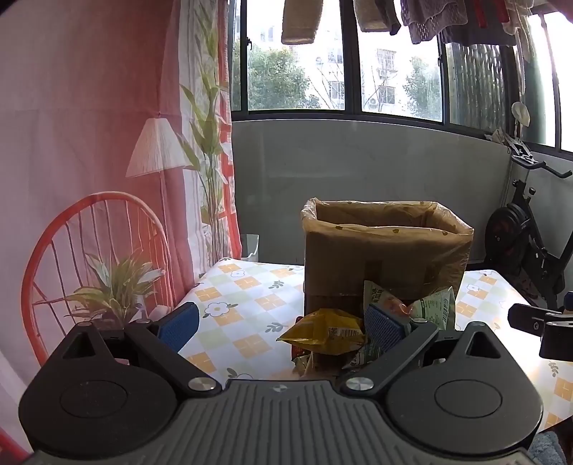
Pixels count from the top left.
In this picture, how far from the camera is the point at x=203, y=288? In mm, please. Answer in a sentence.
It's roughly 670 millimeters from the lens.
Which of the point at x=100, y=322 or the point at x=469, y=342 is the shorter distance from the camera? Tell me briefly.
The point at x=469, y=342, by the look of it.
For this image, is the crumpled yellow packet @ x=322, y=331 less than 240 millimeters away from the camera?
no
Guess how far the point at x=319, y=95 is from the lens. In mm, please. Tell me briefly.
1592 millimeters, roughly.
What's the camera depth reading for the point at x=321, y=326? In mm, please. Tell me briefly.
362 millimeters from the camera.
